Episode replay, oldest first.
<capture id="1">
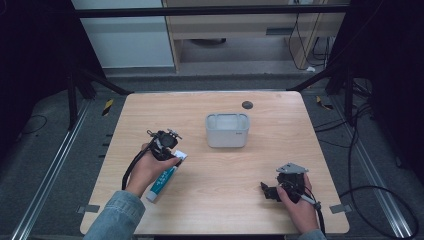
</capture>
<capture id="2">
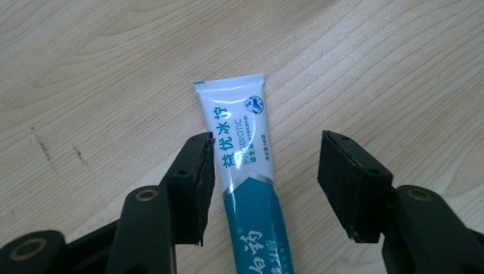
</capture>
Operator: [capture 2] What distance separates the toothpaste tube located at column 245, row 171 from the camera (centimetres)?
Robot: 14.8 centimeters
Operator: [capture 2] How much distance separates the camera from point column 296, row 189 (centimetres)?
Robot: 16.5 centimeters
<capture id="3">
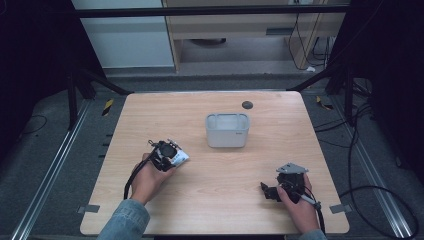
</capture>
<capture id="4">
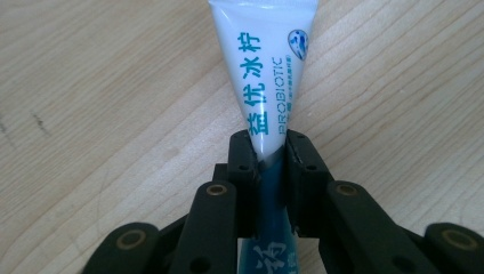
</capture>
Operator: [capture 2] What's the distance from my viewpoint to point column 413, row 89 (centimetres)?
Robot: 16.5 centimeters
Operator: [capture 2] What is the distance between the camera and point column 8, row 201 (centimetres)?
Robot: 17.8 centimeters
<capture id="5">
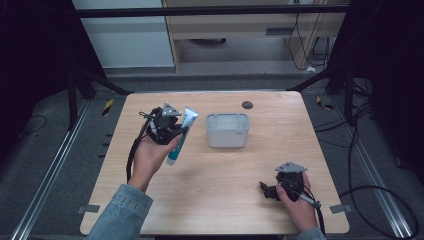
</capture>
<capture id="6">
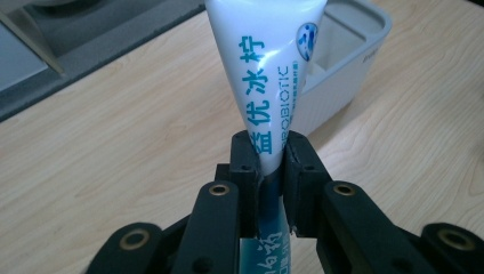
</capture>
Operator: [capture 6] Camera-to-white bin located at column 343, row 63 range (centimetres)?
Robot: 21.3 centimeters
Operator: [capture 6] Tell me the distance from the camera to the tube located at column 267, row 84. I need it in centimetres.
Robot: 7.6 centimeters
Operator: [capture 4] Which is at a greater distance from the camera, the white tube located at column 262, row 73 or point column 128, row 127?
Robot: point column 128, row 127
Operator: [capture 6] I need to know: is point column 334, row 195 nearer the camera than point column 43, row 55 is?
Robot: yes
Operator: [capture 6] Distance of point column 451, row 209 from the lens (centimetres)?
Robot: 25.4 centimeters
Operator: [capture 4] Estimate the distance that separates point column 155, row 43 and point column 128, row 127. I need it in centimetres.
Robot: 4.7 centimeters
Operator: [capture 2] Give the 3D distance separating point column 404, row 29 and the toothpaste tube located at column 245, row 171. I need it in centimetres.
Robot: 14.5 centimeters
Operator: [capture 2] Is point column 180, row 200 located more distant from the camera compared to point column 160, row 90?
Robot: no
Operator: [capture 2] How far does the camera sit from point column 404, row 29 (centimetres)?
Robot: 16.8 centimeters
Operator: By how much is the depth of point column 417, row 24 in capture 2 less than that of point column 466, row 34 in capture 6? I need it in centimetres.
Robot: 19.9 centimeters
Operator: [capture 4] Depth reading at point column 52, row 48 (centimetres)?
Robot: 13.8 centimeters
